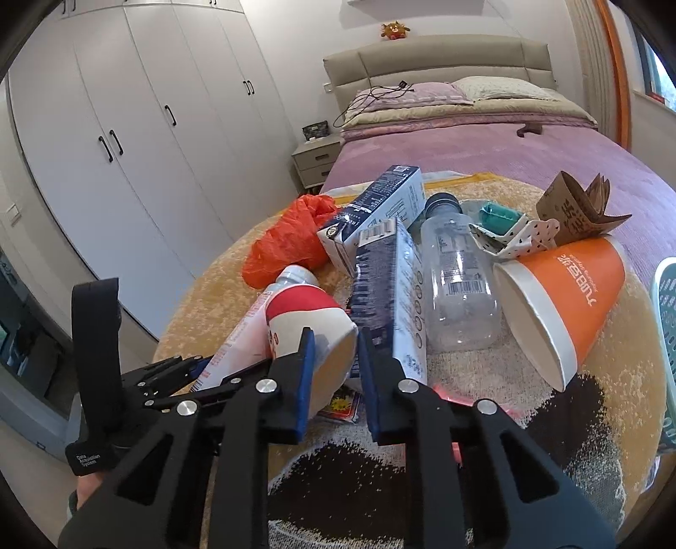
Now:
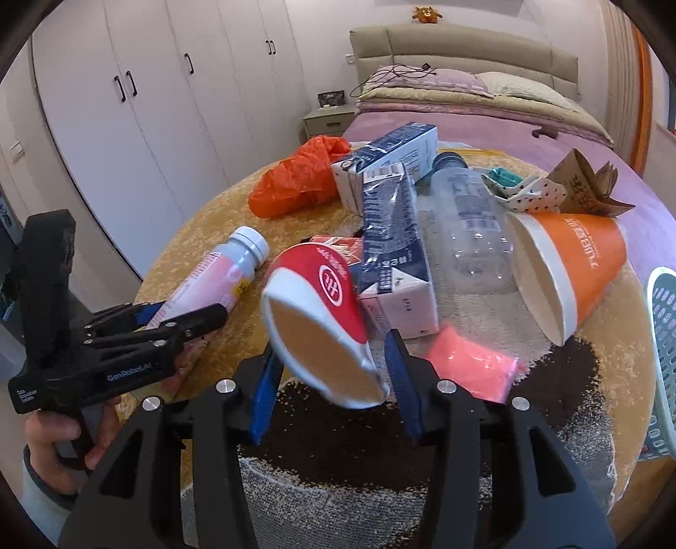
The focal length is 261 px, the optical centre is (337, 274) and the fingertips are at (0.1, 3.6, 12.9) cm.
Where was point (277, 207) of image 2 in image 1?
[269, 278]
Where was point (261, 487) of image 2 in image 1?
[289, 544]
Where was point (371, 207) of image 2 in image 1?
[360, 278]
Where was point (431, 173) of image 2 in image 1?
[420, 218]
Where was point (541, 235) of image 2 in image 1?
[533, 287]
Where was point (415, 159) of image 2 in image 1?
[401, 209]
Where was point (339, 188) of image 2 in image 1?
[329, 254]
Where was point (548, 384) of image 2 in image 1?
[551, 430]
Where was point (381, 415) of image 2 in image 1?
[388, 479]
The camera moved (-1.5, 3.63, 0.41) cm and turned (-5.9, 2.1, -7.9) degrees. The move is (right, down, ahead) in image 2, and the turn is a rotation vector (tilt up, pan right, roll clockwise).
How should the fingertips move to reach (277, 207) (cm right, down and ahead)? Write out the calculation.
Match in image 1: (269, 278)
Lens distortion: too large to triangulate
Estimated depth ≈ 25.7 cm
Right of the camera ≈ -6.2 cm
Down from the camera ≈ -6.9 cm
From the fingertips = (right, down, depth) − fingertips = (-6.2, -6.9, 25.7) − (0.1, 3.6, 12.9) = (-6.3, -10.5, 12.8) cm
Would the fingertips close on that exact spot? no
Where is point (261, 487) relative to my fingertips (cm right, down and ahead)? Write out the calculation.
Match in image 1: (289, 544)
Lens distortion: too large to triangulate
Estimated depth ≈ 11.1 cm
Right of the camera ≈ -4.5 cm
Down from the camera ≈ 12.6 cm
From the fingertips = (right, down, depth) − fingertips = (-4.5, 12.6, 11.1) − (0.1, 3.6, 12.9) = (-4.6, 9.0, -1.8) cm
Would the fingertips close on that exact spot? no
